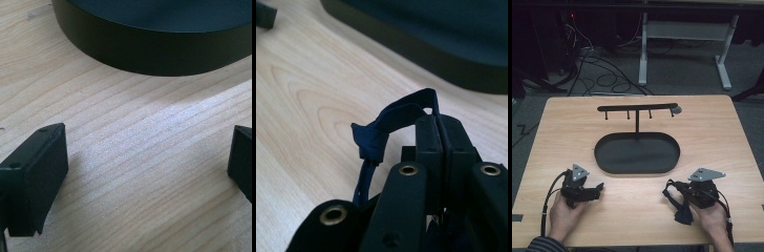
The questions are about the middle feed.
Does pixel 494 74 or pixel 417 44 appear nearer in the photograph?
pixel 494 74

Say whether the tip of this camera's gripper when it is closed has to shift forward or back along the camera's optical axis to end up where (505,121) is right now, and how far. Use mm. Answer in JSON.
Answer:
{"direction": "forward", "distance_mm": 38}

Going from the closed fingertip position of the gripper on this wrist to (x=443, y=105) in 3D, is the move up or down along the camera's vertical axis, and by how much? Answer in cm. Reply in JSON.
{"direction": "up", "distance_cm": 2.2}

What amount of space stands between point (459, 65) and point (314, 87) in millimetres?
120

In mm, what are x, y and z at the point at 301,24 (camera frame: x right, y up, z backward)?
(-84, 108, -257)

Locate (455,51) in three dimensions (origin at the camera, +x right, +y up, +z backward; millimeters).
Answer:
(63, 64, -189)

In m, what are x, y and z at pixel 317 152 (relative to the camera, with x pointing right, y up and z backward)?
(-0.044, -0.019, -0.167)

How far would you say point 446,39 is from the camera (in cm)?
20.0

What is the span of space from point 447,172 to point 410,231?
0.033 metres

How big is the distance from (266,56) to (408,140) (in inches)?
6.73

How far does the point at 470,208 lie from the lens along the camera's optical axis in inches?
2.78

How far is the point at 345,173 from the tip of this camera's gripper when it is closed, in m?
0.070

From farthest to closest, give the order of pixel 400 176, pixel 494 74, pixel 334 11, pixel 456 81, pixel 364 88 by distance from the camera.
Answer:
pixel 334 11
pixel 364 88
pixel 456 81
pixel 494 74
pixel 400 176

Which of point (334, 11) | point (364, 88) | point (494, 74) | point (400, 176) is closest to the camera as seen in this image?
point (400, 176)

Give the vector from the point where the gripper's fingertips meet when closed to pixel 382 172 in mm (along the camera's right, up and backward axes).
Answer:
(-25, -23, -35)

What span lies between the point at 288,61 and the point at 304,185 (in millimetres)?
127

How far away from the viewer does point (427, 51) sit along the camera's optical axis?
0.165 m

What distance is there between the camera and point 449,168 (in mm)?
76

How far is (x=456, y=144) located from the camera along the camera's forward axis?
78mm

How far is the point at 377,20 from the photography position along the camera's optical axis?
0.188 meters

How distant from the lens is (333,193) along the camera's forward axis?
0.148 m

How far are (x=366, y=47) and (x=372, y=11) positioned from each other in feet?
0.181

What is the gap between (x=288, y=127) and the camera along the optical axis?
0.606 feet

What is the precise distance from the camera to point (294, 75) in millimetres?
216

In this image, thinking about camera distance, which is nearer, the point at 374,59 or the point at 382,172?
the point at 382,172

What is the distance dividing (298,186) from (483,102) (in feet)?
0.457

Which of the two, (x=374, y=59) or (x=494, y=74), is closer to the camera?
(x=494, y=74)
